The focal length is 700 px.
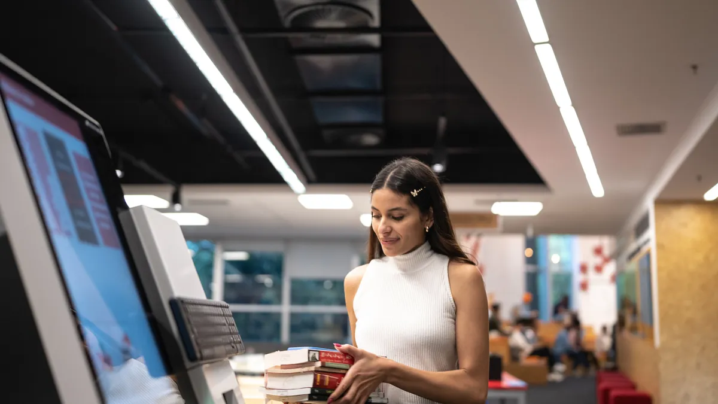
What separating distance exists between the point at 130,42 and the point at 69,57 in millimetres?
969

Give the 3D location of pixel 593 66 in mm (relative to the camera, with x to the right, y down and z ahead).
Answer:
(1599, -925, 4789)

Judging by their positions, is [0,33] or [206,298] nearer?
[206,298]

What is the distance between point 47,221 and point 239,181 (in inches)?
384

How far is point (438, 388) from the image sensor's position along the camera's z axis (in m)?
1.65

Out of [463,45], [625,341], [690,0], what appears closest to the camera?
[690,0]

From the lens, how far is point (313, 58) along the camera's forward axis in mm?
6707

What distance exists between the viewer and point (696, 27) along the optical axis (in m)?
4.14

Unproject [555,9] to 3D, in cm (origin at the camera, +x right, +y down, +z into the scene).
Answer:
(109, -106, 388)

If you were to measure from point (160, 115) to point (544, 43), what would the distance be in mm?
6333

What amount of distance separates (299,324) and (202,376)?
1558 centimetres

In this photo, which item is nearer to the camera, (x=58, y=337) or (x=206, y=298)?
(x=58, y=337)

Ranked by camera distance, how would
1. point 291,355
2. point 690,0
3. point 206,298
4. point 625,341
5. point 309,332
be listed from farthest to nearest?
1. point 309,332
2. point 625,341
3. point 690,0
4. point 291,355
5. point 206,298

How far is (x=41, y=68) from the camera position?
7602 millimetres

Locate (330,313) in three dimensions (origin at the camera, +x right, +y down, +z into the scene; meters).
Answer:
(-0.66, 2.57, 16.25)

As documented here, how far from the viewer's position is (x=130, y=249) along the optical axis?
0.99 meters

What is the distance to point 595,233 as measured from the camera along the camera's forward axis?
1355cm

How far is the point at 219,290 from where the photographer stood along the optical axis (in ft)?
53.9

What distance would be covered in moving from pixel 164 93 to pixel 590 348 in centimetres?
1430

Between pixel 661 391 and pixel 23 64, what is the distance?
8081 mm

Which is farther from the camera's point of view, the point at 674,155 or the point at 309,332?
the point at 309,332

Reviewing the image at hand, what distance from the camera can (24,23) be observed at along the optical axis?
646 centimetres

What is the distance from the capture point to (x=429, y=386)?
5.37 ft
